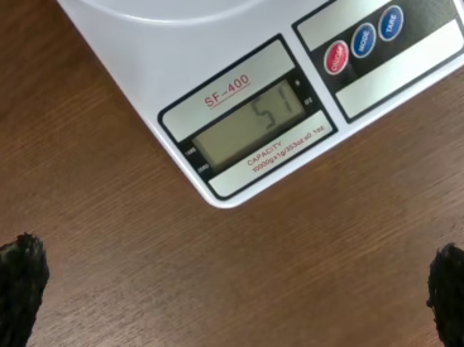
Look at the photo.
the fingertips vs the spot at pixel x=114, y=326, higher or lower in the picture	higher
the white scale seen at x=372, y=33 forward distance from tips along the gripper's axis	11.5 cm
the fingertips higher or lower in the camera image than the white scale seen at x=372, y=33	lower
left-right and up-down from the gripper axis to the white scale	right by 5.8 cm; up by 2.6 cm
